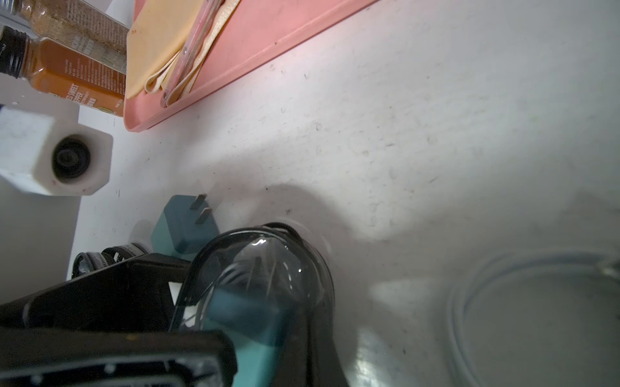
If the camera turned toward the teal plug at x=186, y=227 and badly overshot, from which edge of the view would the teal plug at x=186, y=227 leave, right or left? Format: JSON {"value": "right"}
I want to add a text label beside the teal plug at x=186, y=227 on its side facing the gripper. Should it go to the right or left of the teal plug at x=186, y=227? Format: JSON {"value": "right"}
